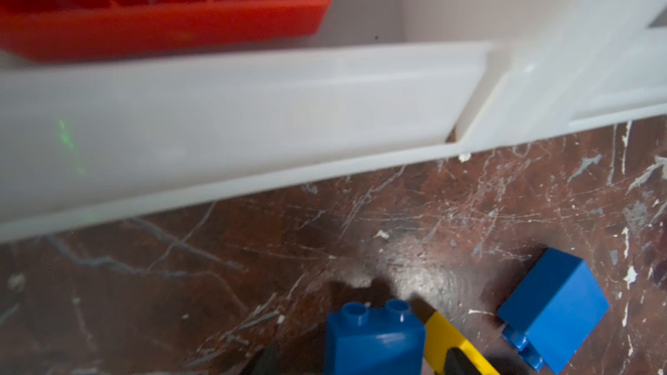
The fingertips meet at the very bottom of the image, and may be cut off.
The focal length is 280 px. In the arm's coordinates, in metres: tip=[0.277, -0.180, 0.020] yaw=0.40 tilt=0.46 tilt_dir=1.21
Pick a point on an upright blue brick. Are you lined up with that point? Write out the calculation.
Upright blue brick: pixel (373, 371)
Going straight down, the gripper lands at: (359, 363)
Offset right in the picture ≈ 0.003 m
Offset up in the picture ≈ -0.001 m
Picture right, in the arm's axes = (cos(yaw), sin(yaw)) = (cos(0.40), sin(0.40)) = (0.921, 0.389)
Picture up, in the arm's axes = (-sin(yaw), cos(yaw)) = (-0.389, 0.921)
Move = offset right × picture right + offset up × picture up = 0.003 × (0.921, 0.389) + (-0.001) × (-0.389, 0.921) = (0.003, 0.000) m
Goal = tip + move = (0.277, -0.180) + (0.003, 0.000) = (0.280, -0.180) m
Distance to move = √(0.003² + 0.000²) = 0.003 m
Lined up (within 0.02 m)? 0.003 < 0.02, so yes
